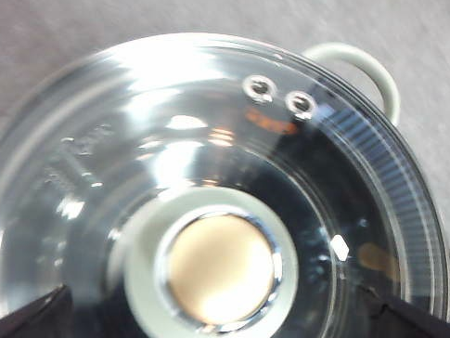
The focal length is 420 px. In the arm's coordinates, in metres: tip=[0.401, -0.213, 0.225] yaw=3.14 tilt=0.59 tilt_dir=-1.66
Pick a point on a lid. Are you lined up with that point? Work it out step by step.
Lid: at (214, 192)
Spot straight below the gripper: (212, 298)
Error right in the image ≈ 0.002 m
Error up in the image ≈ 0.042 m
Image right, in the arm's axes = (cos(yaw), sin(yaw)) = (cos(3.14), sin(3.14)) = (-1.000, 0.002)
Image up, in the arm's axes = (-sin(yaw), cos(yaw)) = (-0.002, -1.000)
Move = error right · image right + error up · image up = 0.002 · (-1.000, 0.002) + 0.042 · (-0.002, -1.000) = (-0.002, -0.042) m
Goal = tip + move = (0.401, -0.213) + (-0.002, -0.042) = (0.399, -0.255) m
Length of the move = √((-0.002)² + (-0.042)²) = 0.042 m
Lined up (within 0.02 m)? 0.042 ≥ 0.02, so no
